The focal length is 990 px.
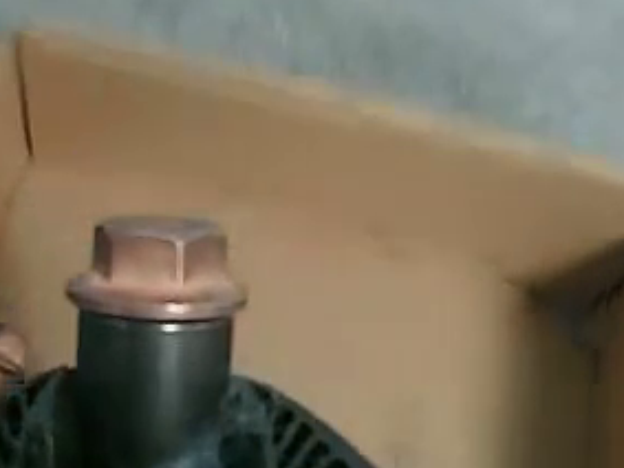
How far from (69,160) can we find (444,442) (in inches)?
4.48

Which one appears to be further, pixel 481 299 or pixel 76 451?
pixel 481 299

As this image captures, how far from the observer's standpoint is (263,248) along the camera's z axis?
251mm

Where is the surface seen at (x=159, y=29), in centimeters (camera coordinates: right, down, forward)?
(-4.5, -6.0, 28.8)

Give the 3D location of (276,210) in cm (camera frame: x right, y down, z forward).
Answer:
(-0.9, -0.6, 25.1)

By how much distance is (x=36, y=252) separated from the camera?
23.9 centimetres

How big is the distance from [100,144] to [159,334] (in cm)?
13.9

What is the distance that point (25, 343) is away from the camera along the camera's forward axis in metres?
0.216

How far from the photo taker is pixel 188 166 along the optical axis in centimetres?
24.2

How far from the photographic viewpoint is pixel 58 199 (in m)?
0.247

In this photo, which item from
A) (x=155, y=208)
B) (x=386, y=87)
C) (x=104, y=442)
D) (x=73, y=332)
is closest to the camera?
(x=104, y=442)

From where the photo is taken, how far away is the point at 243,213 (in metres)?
0.253

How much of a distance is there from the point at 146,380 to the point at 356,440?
126 mm

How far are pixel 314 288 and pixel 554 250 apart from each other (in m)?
0.057

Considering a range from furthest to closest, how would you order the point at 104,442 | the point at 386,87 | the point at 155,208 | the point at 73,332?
the point at 386,87
the point at 155,208
the point at 73,332
the point at 104,442

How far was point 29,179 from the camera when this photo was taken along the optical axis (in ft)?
0.809

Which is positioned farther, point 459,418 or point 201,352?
point 459,418

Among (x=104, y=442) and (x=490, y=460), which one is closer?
(x=104, y=442)

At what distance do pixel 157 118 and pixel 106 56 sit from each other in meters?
0.020

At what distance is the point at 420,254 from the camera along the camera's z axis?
0.838ft

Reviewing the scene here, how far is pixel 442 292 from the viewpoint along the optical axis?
0.253 meters

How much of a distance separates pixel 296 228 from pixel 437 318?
0.041 metres

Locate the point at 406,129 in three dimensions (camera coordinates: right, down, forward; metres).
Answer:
(0.020, -0.023, 0.217)
